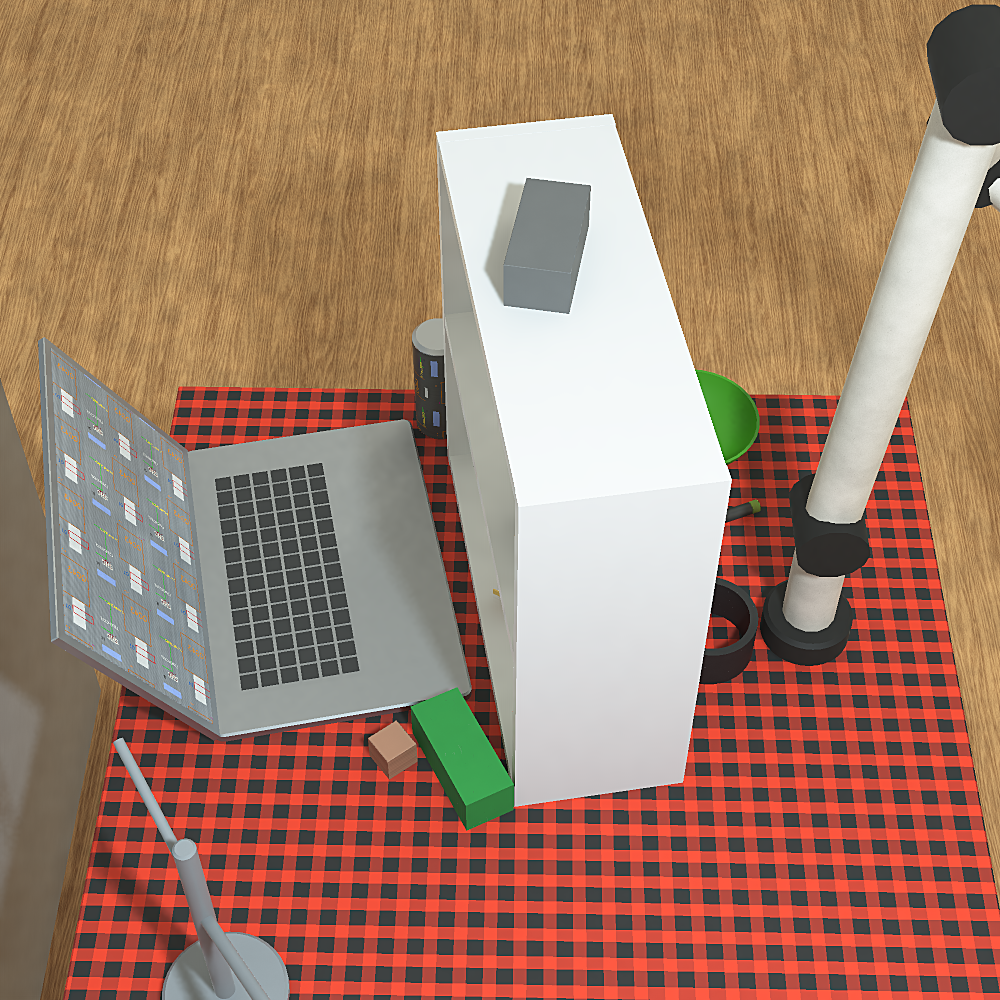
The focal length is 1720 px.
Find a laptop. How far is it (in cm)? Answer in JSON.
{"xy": [243, 566], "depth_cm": 169.7}
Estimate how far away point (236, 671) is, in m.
1.618
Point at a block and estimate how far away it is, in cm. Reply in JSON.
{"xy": [392, 749], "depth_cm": 154.1}
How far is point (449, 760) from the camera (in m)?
1.519
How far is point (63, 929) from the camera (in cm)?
213.4
